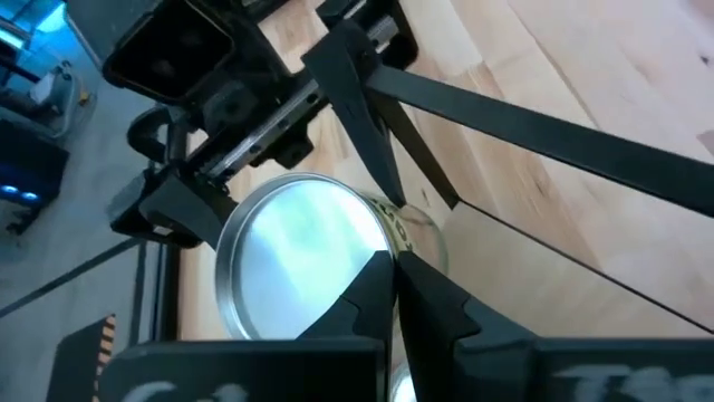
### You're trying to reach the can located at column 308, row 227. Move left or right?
Left

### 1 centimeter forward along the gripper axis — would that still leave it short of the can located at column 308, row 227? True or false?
True

